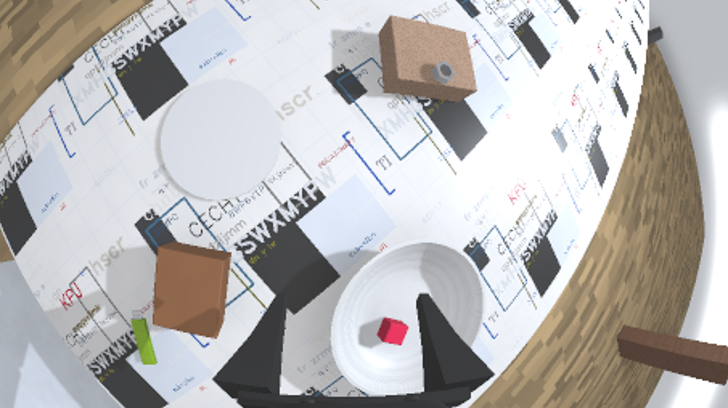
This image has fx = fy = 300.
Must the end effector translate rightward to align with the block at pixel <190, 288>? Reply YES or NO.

NO.

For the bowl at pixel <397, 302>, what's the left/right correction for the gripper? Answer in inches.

right 1.8

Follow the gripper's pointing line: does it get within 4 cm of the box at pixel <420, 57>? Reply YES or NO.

NO.

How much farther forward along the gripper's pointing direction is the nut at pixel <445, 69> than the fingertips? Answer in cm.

16.1

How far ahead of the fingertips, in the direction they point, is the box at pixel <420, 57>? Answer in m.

0.166

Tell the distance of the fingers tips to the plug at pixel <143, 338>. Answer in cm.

18.2

